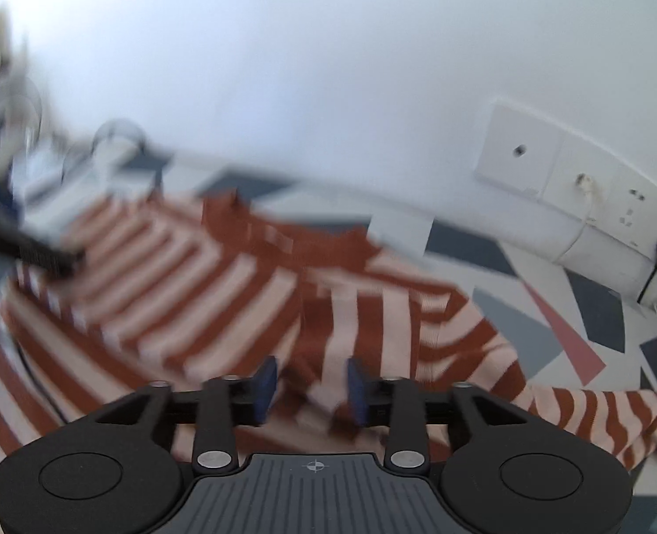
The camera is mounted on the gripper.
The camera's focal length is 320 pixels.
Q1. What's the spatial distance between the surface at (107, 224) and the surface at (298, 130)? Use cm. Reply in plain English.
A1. As the crow flies, the surface at (107, 224) to the surface at (298, 130) is 23.9cm.

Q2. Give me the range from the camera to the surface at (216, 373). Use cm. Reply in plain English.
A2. Along the camera's viewing axis, the surface at (216, 373) is 17.5cm out.

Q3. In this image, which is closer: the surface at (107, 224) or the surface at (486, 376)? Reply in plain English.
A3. Of the surface at (107, 224) and the surface at (486, 376), the one in front from the camera's view is the surface at (486, 376).

